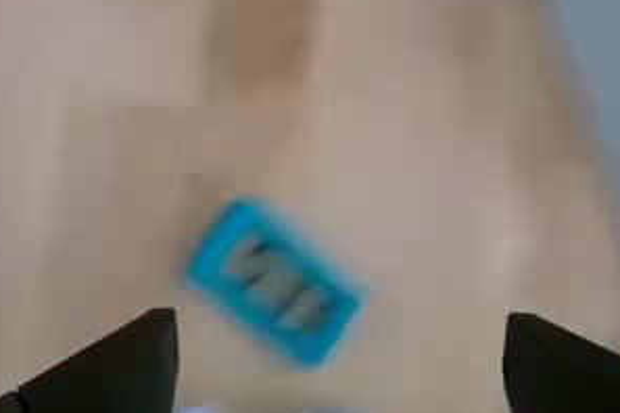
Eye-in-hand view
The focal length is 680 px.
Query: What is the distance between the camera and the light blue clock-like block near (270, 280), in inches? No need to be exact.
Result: 10
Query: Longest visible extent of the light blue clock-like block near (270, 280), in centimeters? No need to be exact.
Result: 7
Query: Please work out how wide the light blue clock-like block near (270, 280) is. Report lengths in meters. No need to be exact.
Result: 0.04
